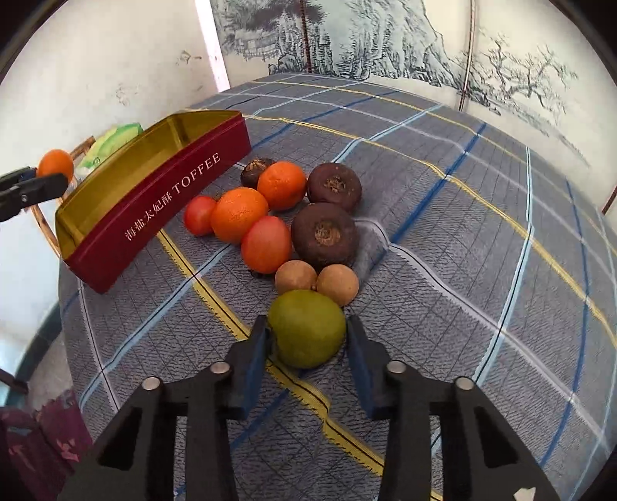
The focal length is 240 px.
(1) Can you estimate how far pixel <474, 135> is from pixel <387, 401> in centimetres? Roughly is fine.
Solution: 41 centimetres.
(2) Can you estimate how far pixel <325, 422> is from pixel <147, 350> in centimetres? Roughly is fine.
Solution: 12 centimetres.
(3) Can you estimate how far pixel <248, 260> is from pixel <496, 233> in centimetres? Roughly is fine.
Solution: 20 centimetres.
(4) Depth to pixel <128, 184>, please. (Unit: centimetres) Roughly is fine.
Solution: 27 centimetres.
